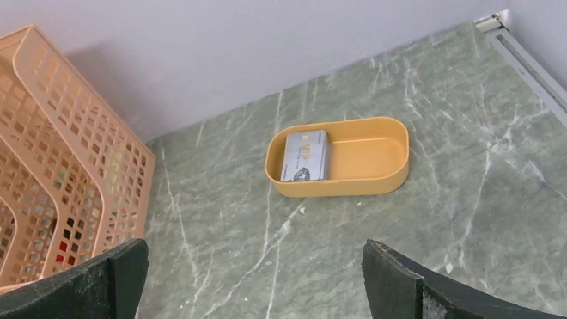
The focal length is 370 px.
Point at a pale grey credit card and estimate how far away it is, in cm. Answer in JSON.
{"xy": [304, 155], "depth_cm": 52.0}
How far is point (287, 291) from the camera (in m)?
0.46
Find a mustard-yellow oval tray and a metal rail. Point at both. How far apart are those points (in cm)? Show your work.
Mustard-yellow oval tray: at (378, 160), depth ≈ 51.1 cm
Metal rail: at (557, 86), depth ≈ 49.3 cm
Difference across the image ≈ 25.4 cm
Depth difference = 51.1 - 49.3 = 1.8 cm
Distance = √(difference across the image² + depth difference²) = √(25.4² + 1.8²) = 25.5 cm
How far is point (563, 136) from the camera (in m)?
0.45
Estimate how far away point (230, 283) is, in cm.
49.4
